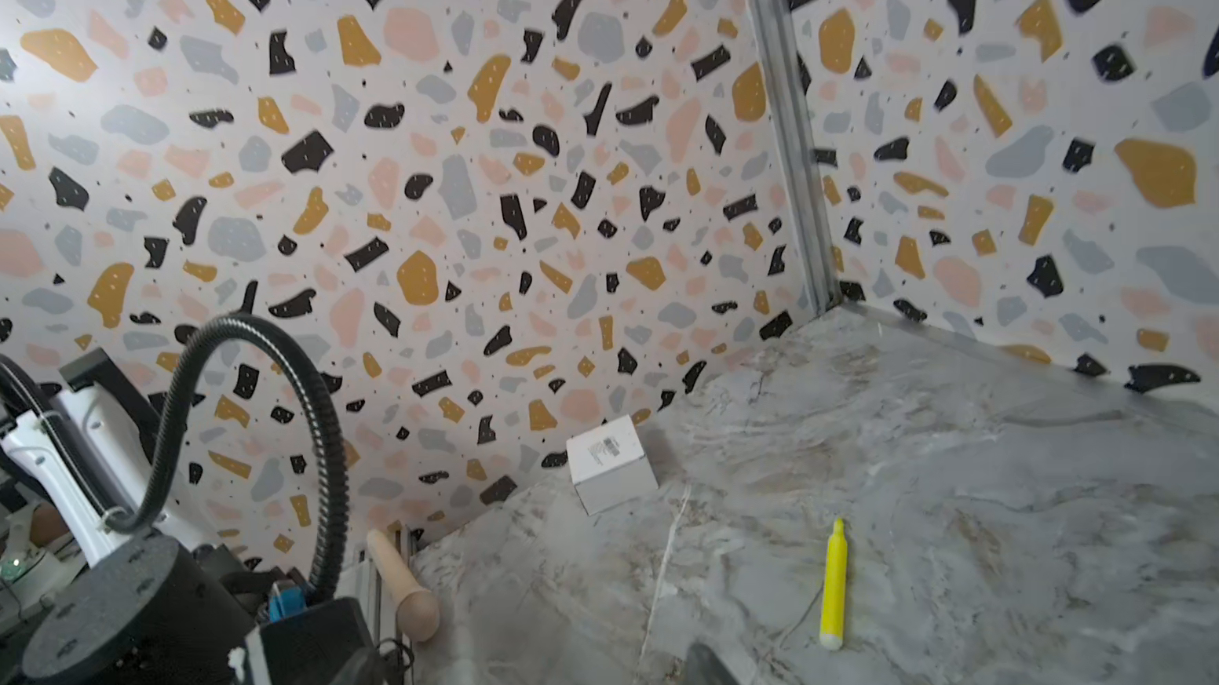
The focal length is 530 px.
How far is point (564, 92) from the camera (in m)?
0.661
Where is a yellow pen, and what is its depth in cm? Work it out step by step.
Location: (833, 606)
Edge pixels: (831, 650), (837, 519)
Size in pixels = sqrt((837 - 831)^2 + (650 - 519)^2) = 131 px
Physical size ≈ 11.4 cm
Distance = focal length * physical size / size in pixels = 530 * 11.4 / 131 = 46.1 cm
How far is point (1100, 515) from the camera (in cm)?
40.4
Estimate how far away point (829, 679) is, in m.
0.395
